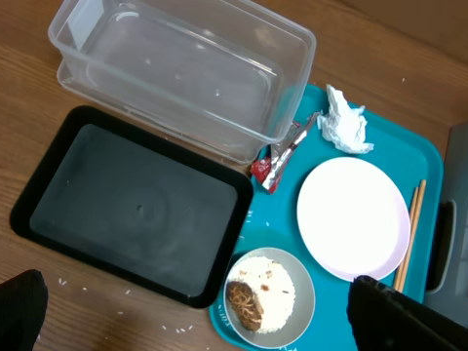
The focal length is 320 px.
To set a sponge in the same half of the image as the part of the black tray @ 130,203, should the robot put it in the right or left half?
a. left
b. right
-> a. left
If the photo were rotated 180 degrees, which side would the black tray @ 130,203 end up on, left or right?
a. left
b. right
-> b. right
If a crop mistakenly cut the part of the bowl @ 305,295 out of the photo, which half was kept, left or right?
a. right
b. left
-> b. left
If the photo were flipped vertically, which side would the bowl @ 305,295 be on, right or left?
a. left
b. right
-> b. right
